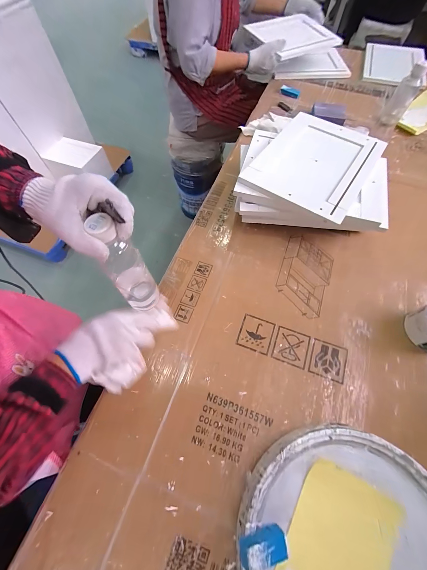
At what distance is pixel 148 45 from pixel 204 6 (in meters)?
1.932

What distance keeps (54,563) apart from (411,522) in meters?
0.473

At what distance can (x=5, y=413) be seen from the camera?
0.840 feet

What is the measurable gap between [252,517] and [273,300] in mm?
327

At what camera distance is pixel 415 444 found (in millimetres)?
361

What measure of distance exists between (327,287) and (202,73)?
0.728 m

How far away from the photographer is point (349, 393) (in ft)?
1.301

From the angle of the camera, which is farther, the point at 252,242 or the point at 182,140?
the point at 182,140

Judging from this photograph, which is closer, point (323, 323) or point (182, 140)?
point (323, 323)

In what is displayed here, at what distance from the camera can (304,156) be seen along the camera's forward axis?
49.3 centimetres

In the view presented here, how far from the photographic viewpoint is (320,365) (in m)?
0.417

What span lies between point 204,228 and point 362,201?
32.9 cm

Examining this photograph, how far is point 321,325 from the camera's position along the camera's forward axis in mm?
447

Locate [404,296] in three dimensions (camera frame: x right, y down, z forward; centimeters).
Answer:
(38.5, 2.4, 47.2)

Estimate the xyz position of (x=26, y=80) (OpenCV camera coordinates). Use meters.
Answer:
(-0.967, -1.061, 1.215)

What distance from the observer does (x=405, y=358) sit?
0.422 m

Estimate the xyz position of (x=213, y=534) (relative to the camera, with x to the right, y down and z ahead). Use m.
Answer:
(0.000, 0.343, 0.322)

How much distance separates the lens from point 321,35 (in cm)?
72.6

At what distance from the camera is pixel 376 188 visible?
1.520 ft

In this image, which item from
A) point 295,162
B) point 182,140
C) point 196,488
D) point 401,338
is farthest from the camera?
point 182,140

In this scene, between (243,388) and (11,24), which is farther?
(11,24)

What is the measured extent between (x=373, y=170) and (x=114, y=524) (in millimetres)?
739

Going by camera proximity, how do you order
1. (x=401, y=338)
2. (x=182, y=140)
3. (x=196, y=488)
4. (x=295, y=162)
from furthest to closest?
(x=182, y=140), (x=295, y=162), (x=401, y=338), (x=196, y=488)
